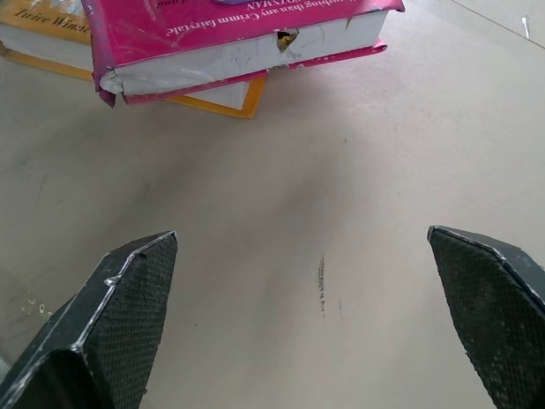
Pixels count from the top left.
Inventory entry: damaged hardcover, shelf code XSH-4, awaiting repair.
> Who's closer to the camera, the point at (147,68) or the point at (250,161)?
the point at (147,68)
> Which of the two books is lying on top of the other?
The pink book is lying on top of the yellow-orange one.
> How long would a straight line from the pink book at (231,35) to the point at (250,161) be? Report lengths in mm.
68 mm
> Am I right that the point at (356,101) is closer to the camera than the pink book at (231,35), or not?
no
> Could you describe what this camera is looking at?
Two black gripper fingers with textured inner faces reach in from the lower corners over a pale, scuffed surface. At the top, a worn pink book rests partly over another book with a yellow-orange cover. The middle of the surface is empty apart from some dark marks.
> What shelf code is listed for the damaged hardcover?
The shelf code listed is XSH-4.
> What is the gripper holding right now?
Nothing, it's open and empty.
